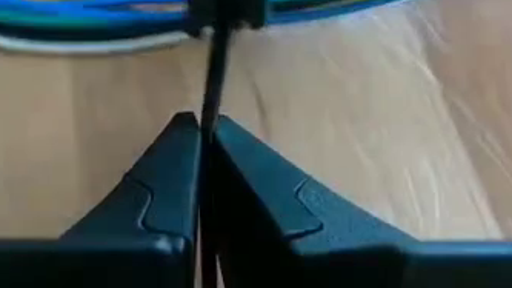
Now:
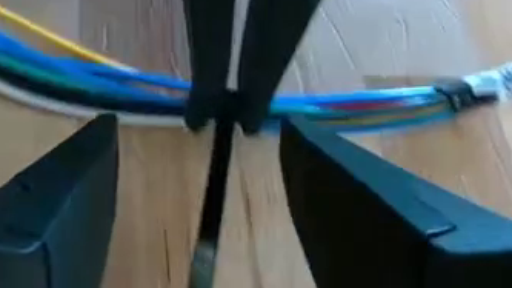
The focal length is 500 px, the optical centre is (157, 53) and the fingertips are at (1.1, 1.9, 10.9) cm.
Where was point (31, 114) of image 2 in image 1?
[32, 60]
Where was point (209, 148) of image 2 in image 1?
[206, 56]
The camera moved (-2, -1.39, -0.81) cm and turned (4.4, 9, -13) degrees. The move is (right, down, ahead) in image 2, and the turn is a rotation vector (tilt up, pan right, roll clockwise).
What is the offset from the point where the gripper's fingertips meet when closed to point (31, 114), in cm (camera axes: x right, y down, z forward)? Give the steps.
Same point in image 1: (32, 60)
Lens distortion: small
Without the rotation = (32, 60) rotated by (-4.4, -9, 13) degrees = (-58, 60)
Shift in x = -58 - 31 = -89 px
Pixels from centre = -58 - 157 = -215 px
Depth = (focal length · move right - pixels from centre · move ahead) / shift = (500 · (-2) - (-215) · (-0.81)) / (-89) = (-1000 - 174.15) / (-89) = -1174.15 / (-89) = 13.2 cm
Right of the camera = (x - centre x) · depth / focal length = (31 - 157) · 13.2 / 500 = -3.3 cm
Down from the camera = (y - centre y) · depth / focal length = (114 - 53) · 13.2 / 500 = 1.6 cm
Offset = (right, down, depth) - fingertips = (-3.3, 1.6, 13.2) - (1.1, 1.9, 10.9) = (-4.4, -0.3, 2.3) cm
Between the fingers? no
